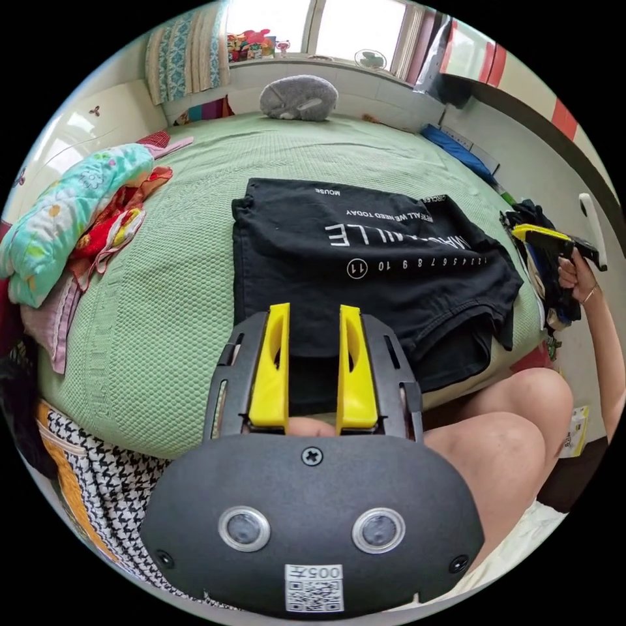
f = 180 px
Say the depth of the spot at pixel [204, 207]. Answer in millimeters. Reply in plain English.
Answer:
The camera is separated from the spot at pixel [204, 207] by 243 mm.
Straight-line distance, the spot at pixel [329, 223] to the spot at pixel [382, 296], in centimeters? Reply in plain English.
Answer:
The direct distance between the spot at pixel [329, 223] and the spot at pixel [382, 296] works out to 12.9 cm.
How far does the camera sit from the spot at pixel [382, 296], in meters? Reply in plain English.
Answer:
The depth of the spot at pixel [382, 296] is 0.214 m.
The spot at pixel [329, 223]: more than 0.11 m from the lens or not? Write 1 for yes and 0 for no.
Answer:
1
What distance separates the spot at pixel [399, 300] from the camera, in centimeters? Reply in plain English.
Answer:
The camera sees the spot at pixel [399, 300] at a depth of 21.1 cm.
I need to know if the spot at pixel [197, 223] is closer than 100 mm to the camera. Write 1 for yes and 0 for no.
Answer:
0
